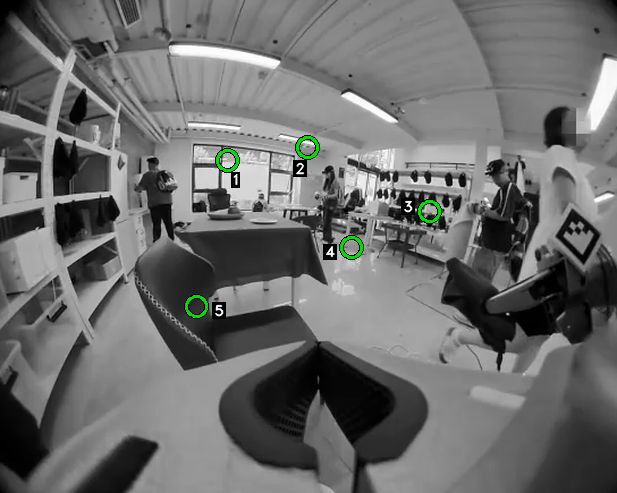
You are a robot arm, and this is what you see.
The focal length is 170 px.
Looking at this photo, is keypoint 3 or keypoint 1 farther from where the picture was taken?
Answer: keypoint 1
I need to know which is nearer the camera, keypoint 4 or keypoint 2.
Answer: keypoint 4
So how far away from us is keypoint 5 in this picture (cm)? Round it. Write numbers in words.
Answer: forty-nine centimetres
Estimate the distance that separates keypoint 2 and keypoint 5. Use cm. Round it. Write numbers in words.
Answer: six hundred thirty-four centimetres
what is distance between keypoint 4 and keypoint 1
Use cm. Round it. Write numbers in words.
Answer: four hundred eighty-three centimetres
